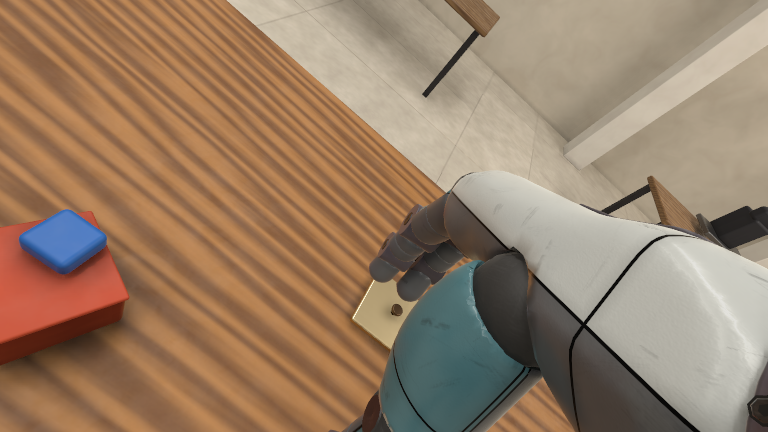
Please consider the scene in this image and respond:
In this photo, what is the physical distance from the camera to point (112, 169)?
61.0 centimetres

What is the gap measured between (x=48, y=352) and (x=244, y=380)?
0.793ft

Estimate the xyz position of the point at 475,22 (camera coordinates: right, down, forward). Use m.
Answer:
(0.678, -1.435, 2.699)

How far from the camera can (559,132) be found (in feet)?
15.720

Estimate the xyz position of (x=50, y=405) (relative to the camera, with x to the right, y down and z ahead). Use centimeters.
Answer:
(-39.2, 22.3, 42.8)

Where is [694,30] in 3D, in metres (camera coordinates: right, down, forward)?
(3.183, -1.901, 3.732)

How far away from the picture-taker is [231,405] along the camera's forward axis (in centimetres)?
52.7

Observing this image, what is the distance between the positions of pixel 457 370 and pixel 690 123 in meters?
5.520

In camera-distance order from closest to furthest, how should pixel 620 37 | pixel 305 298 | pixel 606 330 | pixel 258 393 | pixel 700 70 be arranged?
pixel 606 330, pixel 258 393, pixel 305 298, pixel 700 70, pixel 620 37

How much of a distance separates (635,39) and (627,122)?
2.964 feet

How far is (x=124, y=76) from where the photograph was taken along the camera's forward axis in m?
0.717

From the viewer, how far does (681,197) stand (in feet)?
15.395

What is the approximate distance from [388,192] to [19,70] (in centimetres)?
74.4

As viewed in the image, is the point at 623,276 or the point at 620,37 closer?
the point at 623,276

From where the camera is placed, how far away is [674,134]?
14.179ft

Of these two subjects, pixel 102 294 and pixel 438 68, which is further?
pixel 438 68

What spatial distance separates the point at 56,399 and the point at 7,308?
130 mm

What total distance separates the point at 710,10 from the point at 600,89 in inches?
43.89

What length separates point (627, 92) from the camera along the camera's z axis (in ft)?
13.962

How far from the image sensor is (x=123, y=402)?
1.525ft

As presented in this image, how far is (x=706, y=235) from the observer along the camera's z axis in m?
2.918

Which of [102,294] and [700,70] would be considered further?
[700,70]

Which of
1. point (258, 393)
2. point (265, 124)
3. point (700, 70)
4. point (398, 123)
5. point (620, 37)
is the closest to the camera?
point (258, 393)
